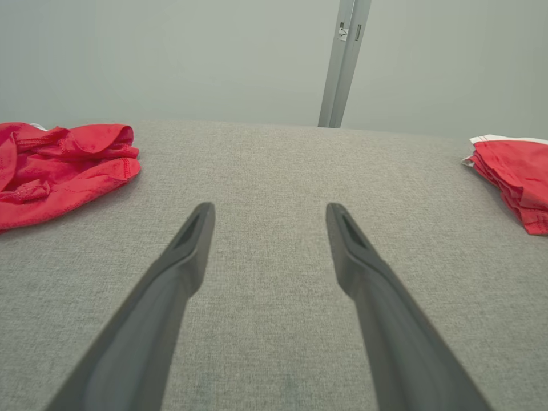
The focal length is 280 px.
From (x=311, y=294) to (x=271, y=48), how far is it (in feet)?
2.05

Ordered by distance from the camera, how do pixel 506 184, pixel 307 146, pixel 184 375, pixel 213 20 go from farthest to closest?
pixel 213 20
pixel 307 146
pixel 506 184
pixel 184 375

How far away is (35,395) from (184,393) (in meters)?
0.08

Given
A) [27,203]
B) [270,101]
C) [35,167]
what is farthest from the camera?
[270,101]

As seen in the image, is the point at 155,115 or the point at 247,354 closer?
the point at 247,354

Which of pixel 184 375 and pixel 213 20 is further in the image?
pixel 213 20

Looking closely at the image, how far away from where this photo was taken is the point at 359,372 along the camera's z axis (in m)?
0.17

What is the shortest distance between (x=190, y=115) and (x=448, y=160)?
61.1 centimetres

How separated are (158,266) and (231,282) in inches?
5.32

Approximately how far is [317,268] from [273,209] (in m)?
0.07

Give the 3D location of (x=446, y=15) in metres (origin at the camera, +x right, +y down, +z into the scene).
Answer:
(0.399, -0.440, 0.631)

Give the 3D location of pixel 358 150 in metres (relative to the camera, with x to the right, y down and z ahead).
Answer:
(0.116, -0.076, 0.387)

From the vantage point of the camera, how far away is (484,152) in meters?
0.35

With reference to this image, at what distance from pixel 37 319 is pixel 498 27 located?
0.97m

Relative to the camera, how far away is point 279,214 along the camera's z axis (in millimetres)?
261

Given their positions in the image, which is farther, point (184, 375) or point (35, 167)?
point (35, 167)

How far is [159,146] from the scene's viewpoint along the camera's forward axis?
0.35 metres

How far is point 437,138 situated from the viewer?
1.539 ft

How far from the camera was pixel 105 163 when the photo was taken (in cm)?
28.1

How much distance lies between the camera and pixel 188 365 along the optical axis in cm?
16.3

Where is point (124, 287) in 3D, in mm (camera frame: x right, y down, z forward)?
(-105, 58, 192)

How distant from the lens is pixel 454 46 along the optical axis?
26.45 inches

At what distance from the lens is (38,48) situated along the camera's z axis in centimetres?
61.4
